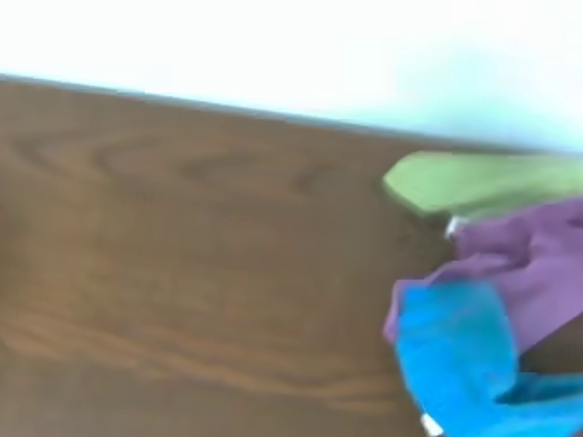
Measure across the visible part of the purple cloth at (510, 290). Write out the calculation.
Real span: about 13.6 cm
Opposite edges: (490, 219), (527, 349)
Span in pixels = sqrt((527 - 490)^2 + (349 - 219)^2) = 135 px
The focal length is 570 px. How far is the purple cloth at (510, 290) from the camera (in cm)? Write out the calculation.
Distance = focal length * real span / span in pixels = 570 * 13.6 / 135 = 57.4 cm
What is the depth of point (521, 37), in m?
0.559
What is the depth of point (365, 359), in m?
0.575
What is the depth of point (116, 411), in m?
0.550
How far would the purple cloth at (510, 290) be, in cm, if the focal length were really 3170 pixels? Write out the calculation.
Distance = focal length * real span / span in pixels = 3170 * 13.6 / 135 = 319.3 cm
